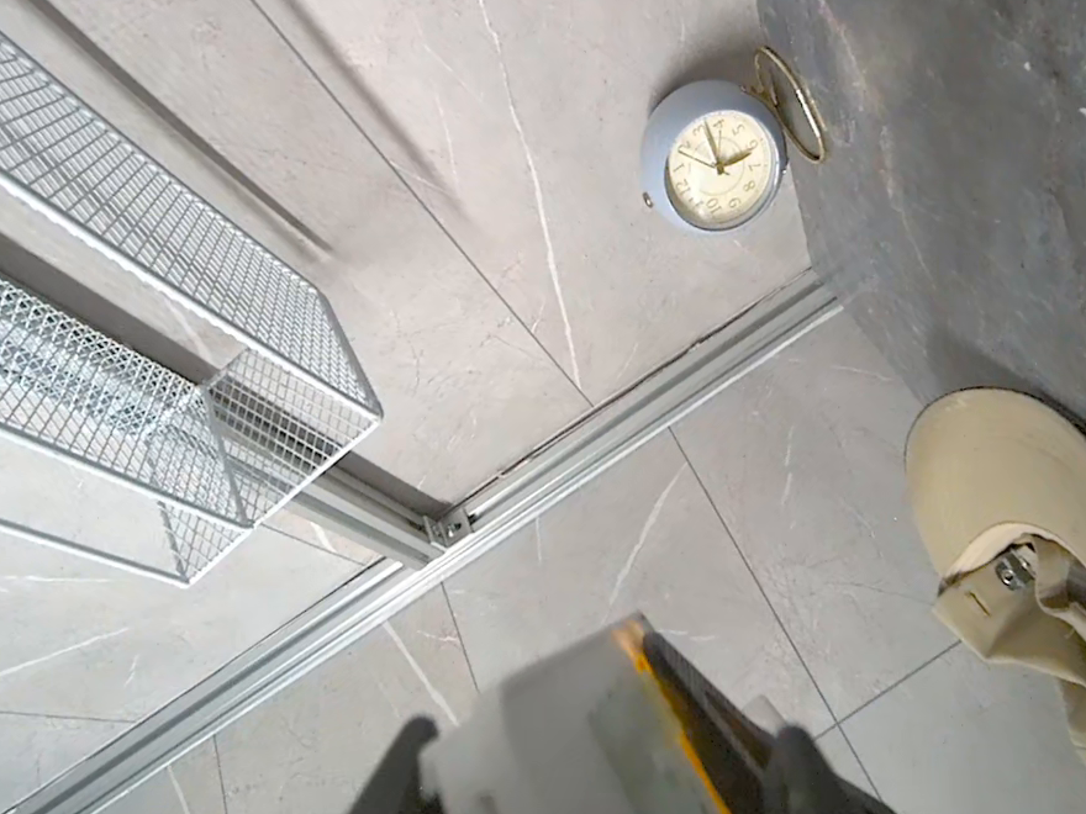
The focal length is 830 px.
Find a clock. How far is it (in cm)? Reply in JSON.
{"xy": [716, 127], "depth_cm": 48.9}
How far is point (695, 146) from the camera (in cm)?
49.2
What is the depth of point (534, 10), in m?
0.446
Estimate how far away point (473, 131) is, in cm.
48.4
